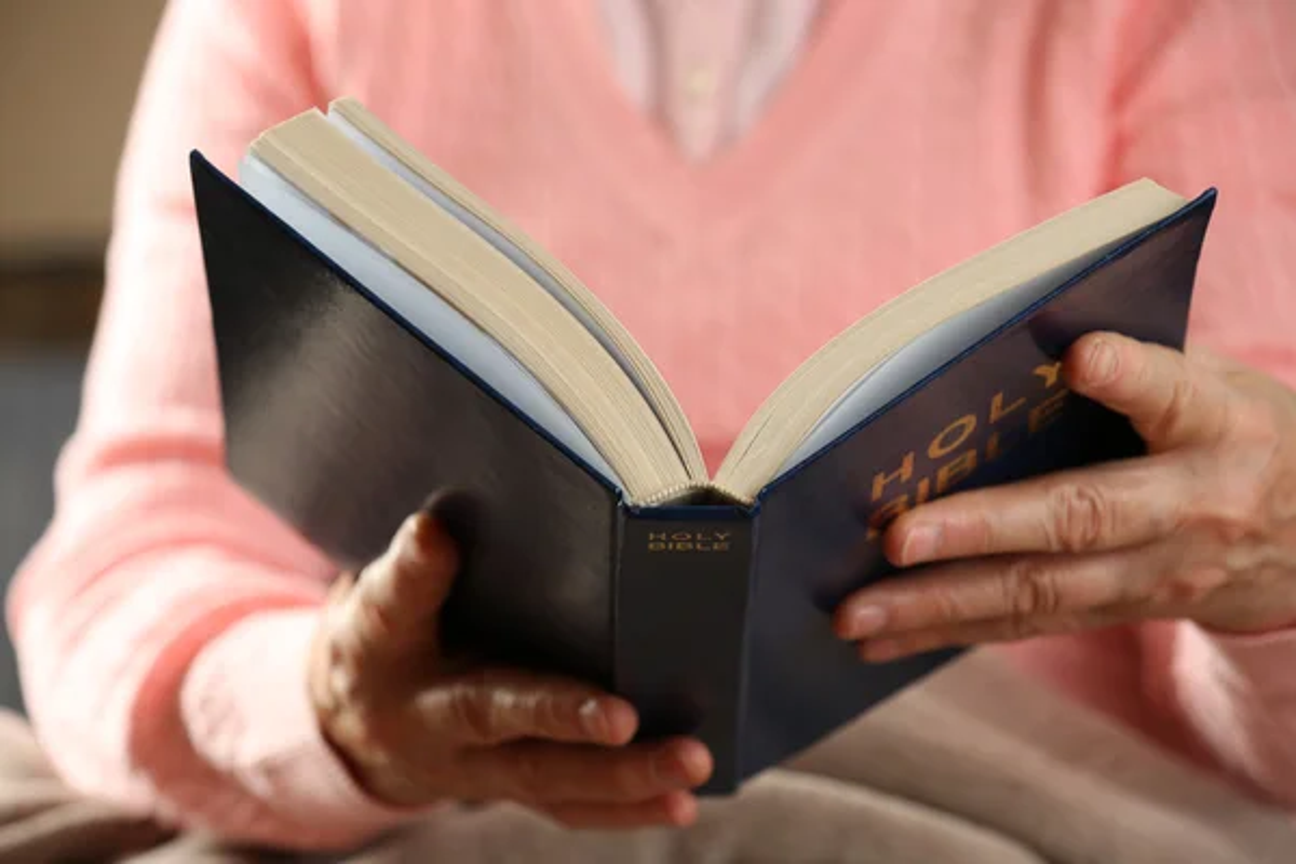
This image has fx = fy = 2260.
Determine the distance from the black book cover @ (614, 560) to the book spine @ (685, 627).
Roughly 3.5 cm
Before I do anything, I need to know how wide the book spine is.
Roughly 3.4 cm
